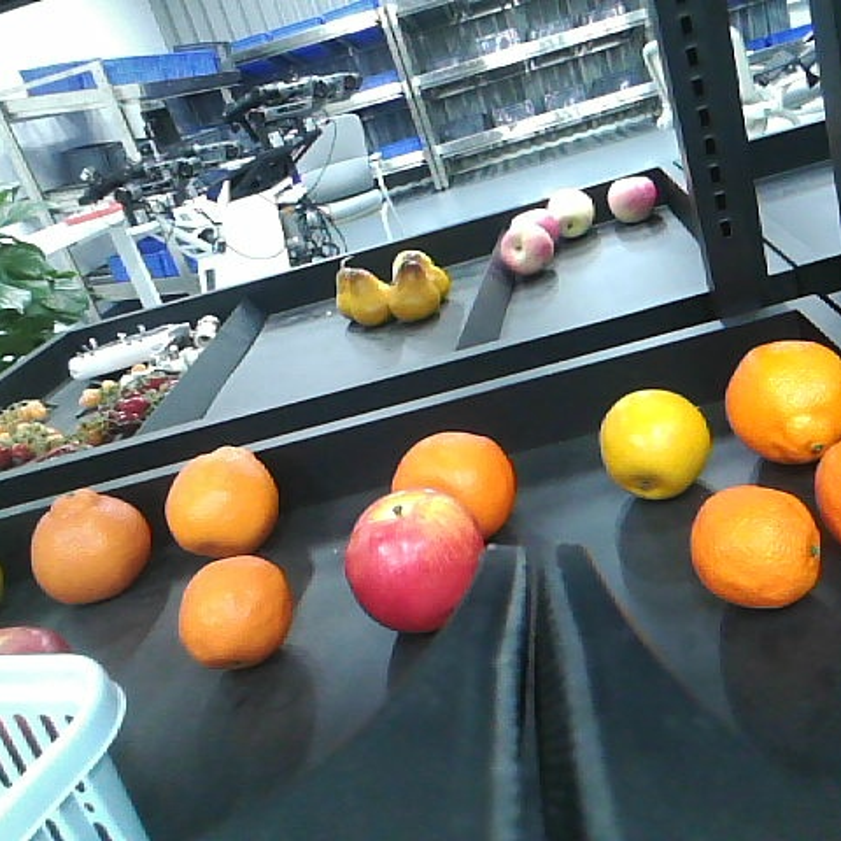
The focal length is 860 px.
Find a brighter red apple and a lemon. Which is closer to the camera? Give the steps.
Brighter red apple: at (412, 556), depth: about 53.6 cm
Lemon: at (654, 437), depth: about 63.8 cm
Depths: 53.6 < 63.8
Answer: brighter red apple
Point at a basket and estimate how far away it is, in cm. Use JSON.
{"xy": [46, 710], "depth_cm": 41.4}
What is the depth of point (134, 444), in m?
0.933
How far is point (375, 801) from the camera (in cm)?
6.2
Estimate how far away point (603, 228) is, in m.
1.435
